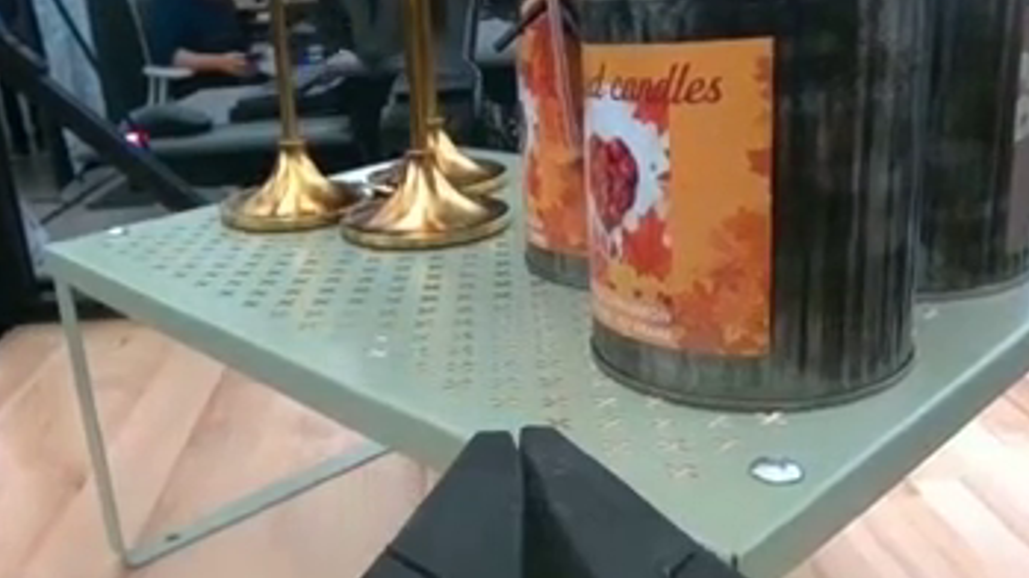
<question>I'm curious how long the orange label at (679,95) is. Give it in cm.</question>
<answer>Approximately 5.8 cm.</answer>
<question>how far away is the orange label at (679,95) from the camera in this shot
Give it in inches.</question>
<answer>Approximately 6.7 in.</answer>
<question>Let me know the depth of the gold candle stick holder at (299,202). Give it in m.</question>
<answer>Approximately 0.391 m.</answer>
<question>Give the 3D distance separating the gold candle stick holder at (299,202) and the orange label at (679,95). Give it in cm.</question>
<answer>Approximately 24.2 cm.</answer>
